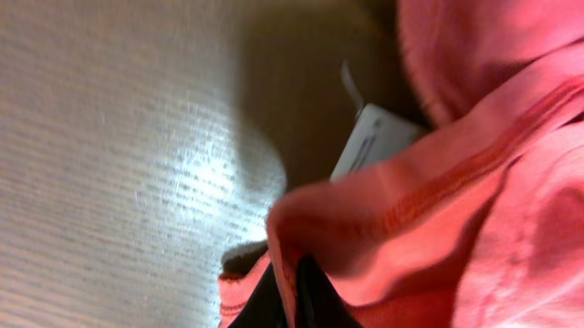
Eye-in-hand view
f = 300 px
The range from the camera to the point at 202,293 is 136 mm.
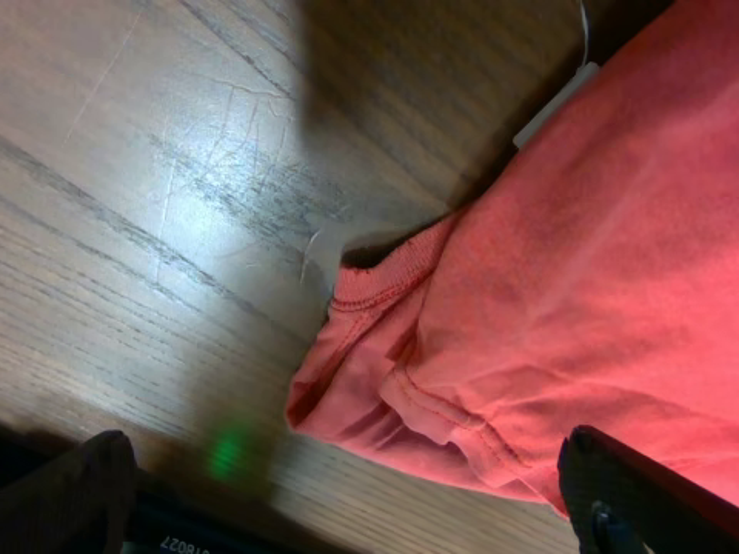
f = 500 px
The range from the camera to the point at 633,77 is 133 mm.
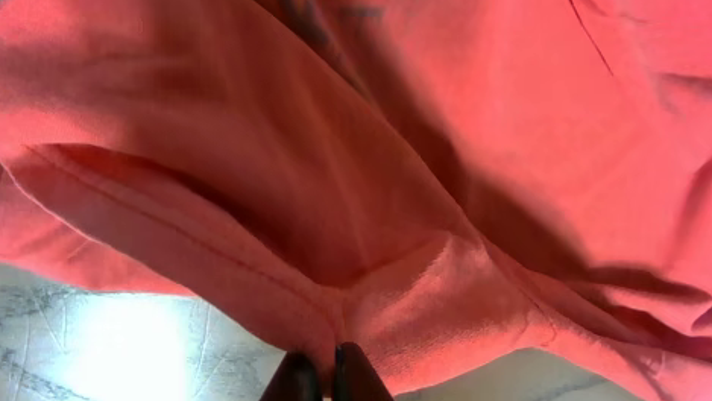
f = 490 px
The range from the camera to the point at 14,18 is 137 mm.
